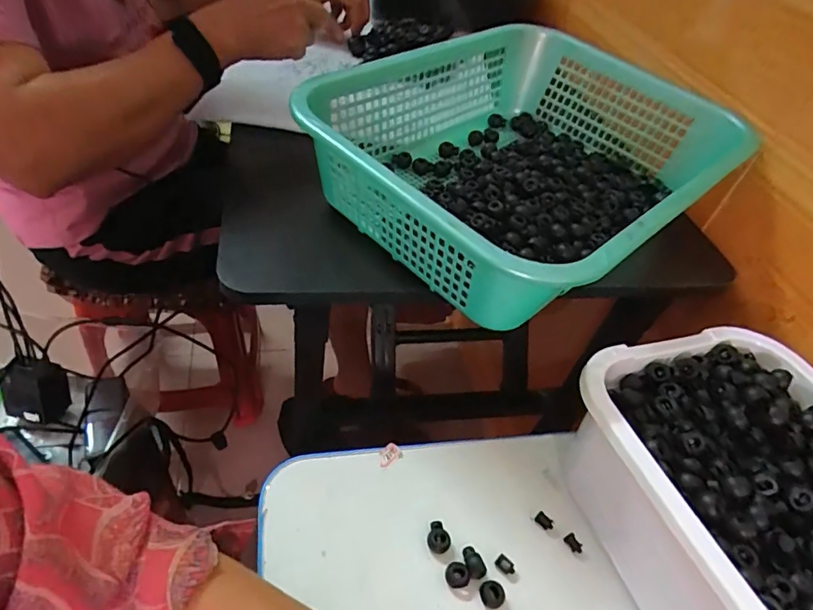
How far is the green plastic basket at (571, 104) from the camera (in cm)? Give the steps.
Opposite edges: (290, 98), (758, 146)
Physical span ≈ 45.7 cm
Apparent span = √((758 − 290)² + (146 − 98)²) = 470 px
Focal length ≈ 510 px
Depth = focal length × physical span ÷ apparent span = 510 × 45.7 ÷ 470 = 49.6 cm
